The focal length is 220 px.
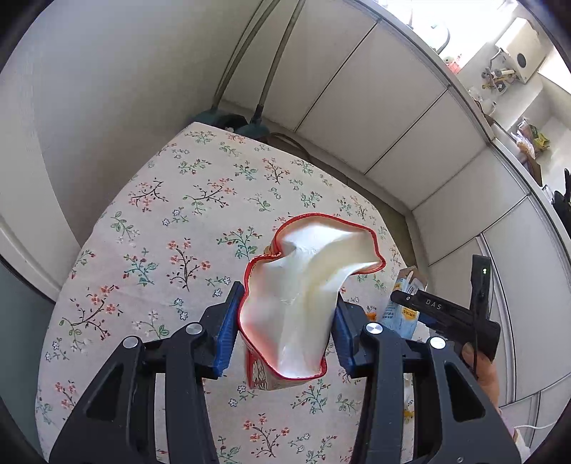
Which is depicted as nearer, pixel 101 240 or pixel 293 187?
pixel 101 240

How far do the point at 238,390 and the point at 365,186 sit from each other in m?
1.104

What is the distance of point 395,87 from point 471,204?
63.4cm

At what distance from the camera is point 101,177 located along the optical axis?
32.0 centimetres

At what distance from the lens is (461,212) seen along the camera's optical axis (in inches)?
31.65

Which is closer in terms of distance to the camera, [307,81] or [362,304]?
[362,304]

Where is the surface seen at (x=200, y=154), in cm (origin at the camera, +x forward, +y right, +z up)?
(32.1, -13.8, 12.8)

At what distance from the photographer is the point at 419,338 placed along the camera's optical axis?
1.140 feet

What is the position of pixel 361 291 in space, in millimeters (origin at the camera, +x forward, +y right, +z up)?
(334, 124, -95)

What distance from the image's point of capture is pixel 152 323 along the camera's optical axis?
173 mm

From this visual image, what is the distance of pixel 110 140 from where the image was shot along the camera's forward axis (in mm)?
298

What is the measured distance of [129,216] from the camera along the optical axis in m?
0.212

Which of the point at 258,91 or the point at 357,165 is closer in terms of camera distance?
the point at 258,91

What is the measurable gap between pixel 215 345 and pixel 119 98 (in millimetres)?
436

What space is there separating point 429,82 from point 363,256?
0.958 m

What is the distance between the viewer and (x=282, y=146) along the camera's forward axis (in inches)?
36.30

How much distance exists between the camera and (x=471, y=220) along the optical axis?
0.737 meters

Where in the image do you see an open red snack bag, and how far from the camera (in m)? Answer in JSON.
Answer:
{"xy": [296, 299], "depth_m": 0.097}

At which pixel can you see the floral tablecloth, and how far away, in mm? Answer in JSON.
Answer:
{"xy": [171, 221], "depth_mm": 240}
